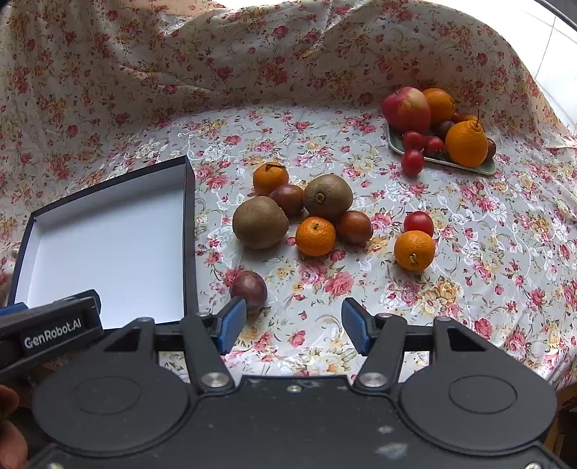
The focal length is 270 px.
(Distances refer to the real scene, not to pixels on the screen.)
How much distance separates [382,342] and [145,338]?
7.3 centimetres

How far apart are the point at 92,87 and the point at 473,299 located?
685 mm

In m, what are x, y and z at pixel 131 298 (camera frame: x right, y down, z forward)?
(-0.181, 0.068, 0.251)

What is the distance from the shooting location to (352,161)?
0.34m

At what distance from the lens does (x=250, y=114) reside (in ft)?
1.38

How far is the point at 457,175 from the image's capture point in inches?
12.94

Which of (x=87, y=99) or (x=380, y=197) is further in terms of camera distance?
(x=87, y=99)

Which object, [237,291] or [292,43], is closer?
[237,291]

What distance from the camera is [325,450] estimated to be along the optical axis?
0.04 m

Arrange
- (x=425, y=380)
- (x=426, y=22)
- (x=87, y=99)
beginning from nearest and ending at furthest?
(x=425, y=380) < (x=426, y=22) < (x=87, y=99)

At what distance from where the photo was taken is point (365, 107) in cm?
41.7

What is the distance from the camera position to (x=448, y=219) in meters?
0.29

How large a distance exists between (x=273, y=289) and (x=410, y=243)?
0.14 metres

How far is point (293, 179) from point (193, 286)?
0.18m

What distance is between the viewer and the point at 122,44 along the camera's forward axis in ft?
1.04

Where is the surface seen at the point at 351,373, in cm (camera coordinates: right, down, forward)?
(4.8, 11.8, 20.8)

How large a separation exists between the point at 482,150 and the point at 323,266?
0.28 meters

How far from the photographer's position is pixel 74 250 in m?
0.29

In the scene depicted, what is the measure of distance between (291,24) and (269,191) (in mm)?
297

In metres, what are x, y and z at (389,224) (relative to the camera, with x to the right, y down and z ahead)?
(0.105, -0.014, 0.290)

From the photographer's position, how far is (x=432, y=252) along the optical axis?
0.23 meters

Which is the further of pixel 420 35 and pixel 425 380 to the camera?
pixel 420 35

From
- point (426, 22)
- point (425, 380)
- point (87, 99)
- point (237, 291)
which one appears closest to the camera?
point (425, 380)
